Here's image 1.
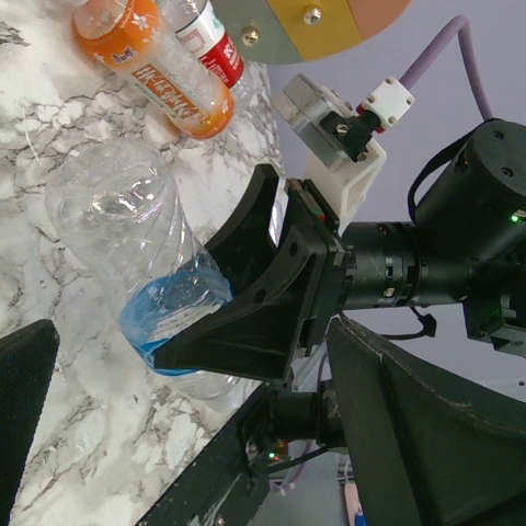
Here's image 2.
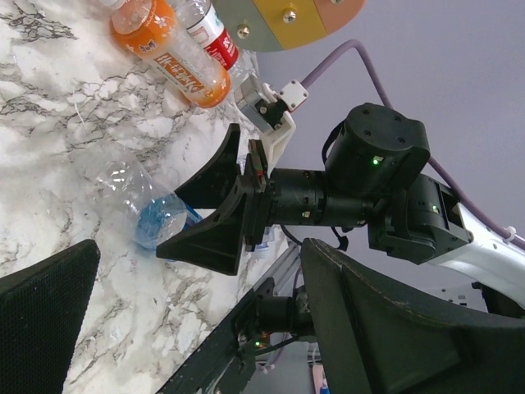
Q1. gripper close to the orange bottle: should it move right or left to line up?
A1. left

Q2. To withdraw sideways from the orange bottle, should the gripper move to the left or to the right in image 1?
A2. right

